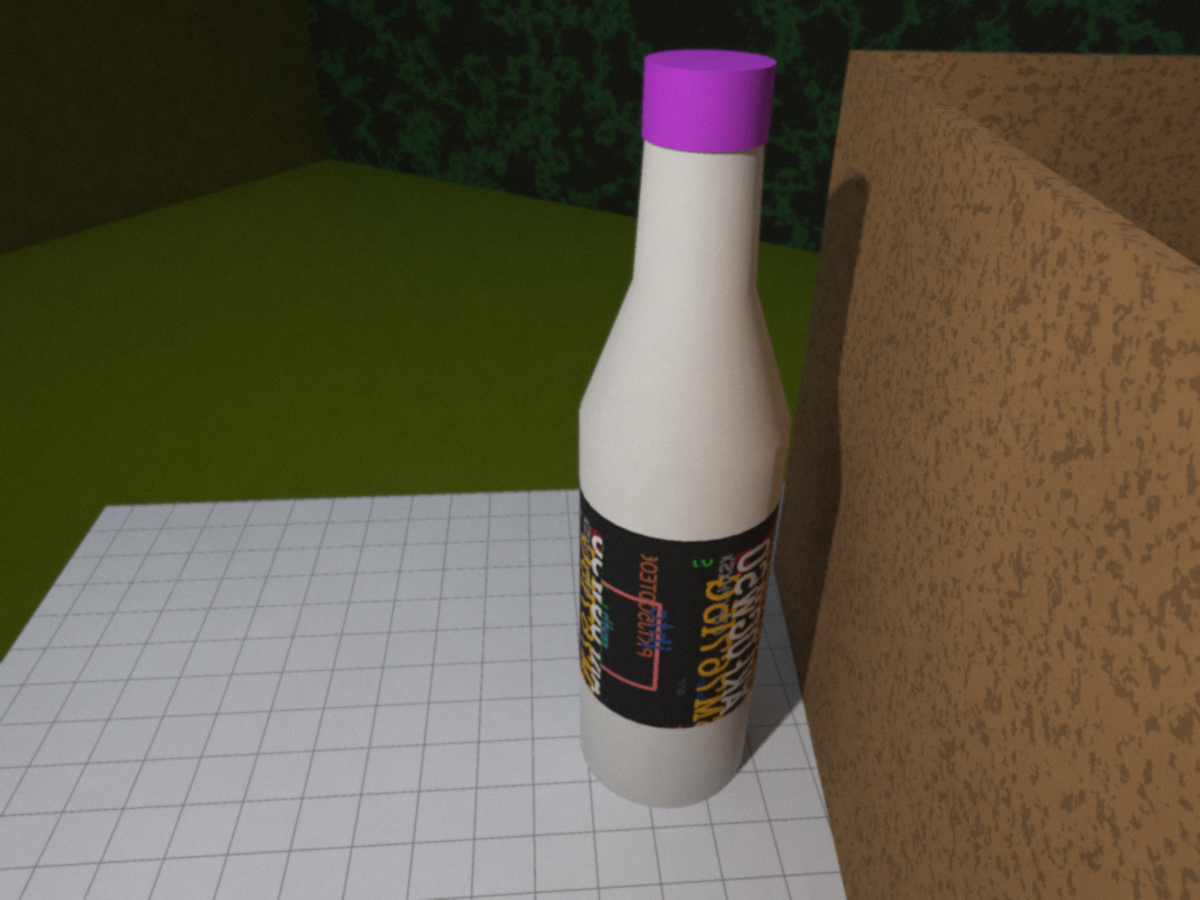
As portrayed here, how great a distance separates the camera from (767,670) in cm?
35.5

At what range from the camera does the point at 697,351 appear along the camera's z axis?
0.220 m

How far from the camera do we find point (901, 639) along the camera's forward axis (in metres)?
0.228

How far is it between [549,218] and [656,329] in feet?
11.356

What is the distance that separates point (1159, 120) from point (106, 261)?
11.267ft

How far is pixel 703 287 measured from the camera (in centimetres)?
21.6

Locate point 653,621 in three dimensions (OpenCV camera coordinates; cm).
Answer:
(1.6, 5.0, 25.6)

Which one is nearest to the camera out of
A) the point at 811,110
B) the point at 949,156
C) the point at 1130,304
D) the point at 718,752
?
the point at 1130,304

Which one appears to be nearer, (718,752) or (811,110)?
(718,752)

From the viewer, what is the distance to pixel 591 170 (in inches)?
141.03

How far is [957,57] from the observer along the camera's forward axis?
0.287m

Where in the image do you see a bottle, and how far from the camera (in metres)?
(682,449), 0.226 metres

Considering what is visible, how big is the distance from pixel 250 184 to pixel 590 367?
2.316 m

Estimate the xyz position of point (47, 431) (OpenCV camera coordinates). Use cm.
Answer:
(-133.0, -4.5, 212.9)

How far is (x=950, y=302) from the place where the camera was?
200 mm

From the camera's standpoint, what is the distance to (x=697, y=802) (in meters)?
0.302

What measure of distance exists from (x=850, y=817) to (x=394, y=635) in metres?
0.193

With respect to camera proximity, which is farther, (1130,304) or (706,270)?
(706,270)
